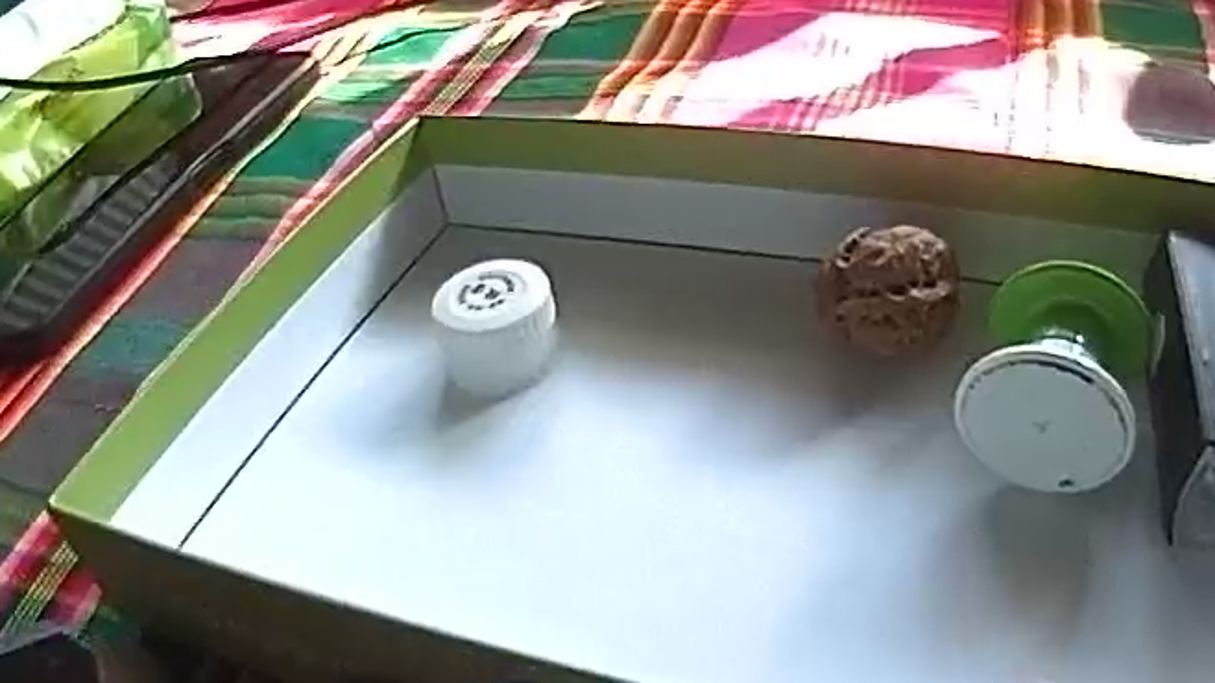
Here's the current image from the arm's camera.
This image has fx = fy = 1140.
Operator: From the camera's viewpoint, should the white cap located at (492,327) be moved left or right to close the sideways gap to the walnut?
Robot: Right
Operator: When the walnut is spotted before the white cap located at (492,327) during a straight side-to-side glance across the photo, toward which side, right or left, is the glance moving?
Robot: Left
